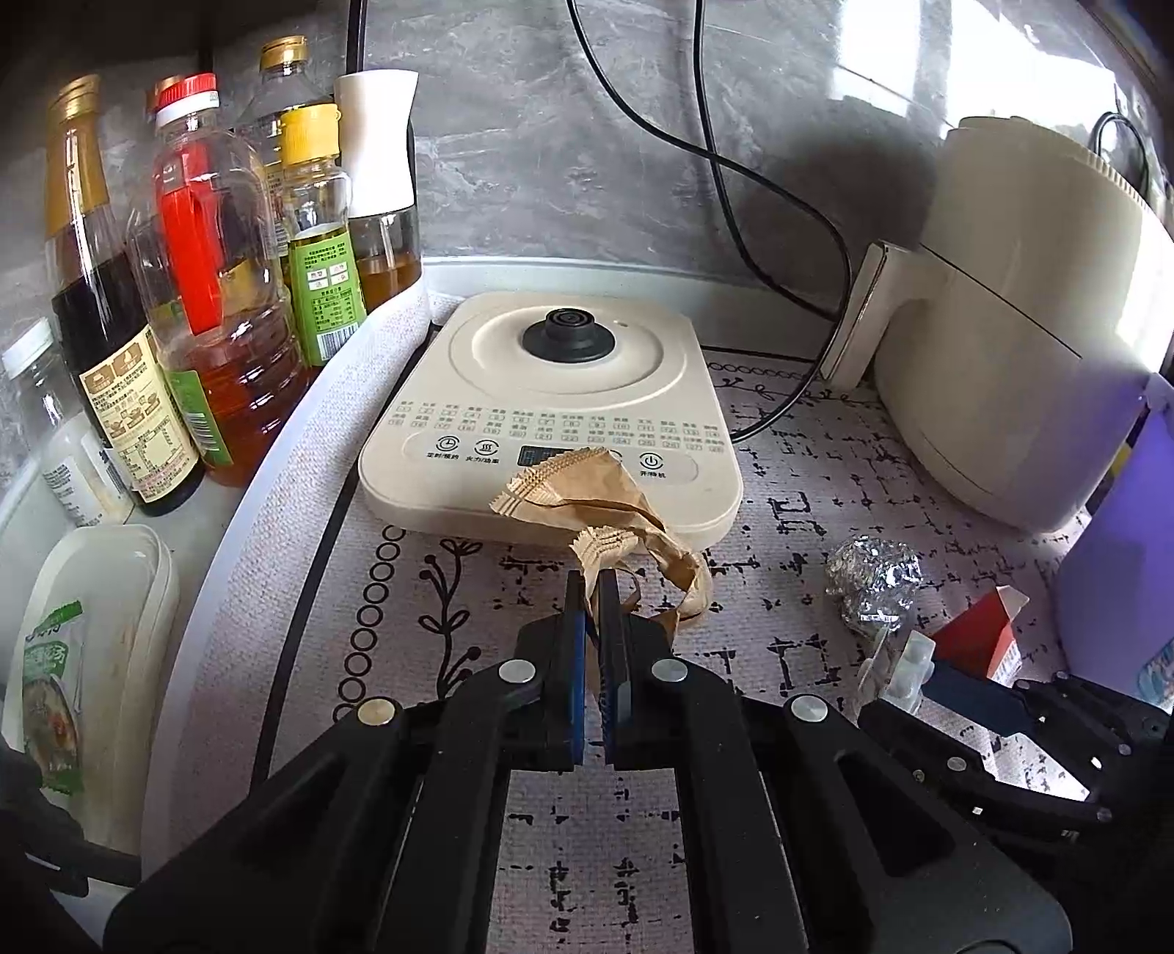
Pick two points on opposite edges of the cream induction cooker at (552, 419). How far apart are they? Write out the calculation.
Physical span ≈ 17.1 cm
Edge pixels: (387, 408), (728, 432)
Span in pixels = sqrt((728 - 387)^2 + (432 - 408)^2) = 342 px
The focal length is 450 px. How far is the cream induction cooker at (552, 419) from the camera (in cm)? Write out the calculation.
Depth = focal length * physical span / span in pixels = 450 * 17.1 / 342 = 22.5 cm
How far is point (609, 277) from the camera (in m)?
0.329
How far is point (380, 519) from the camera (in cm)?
19.6
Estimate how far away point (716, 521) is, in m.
0.173
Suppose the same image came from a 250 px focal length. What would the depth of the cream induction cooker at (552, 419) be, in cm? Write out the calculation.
Depth = focal length * physical span / span in pixels = 250 * 17.1 / 342 = 12.5 cm
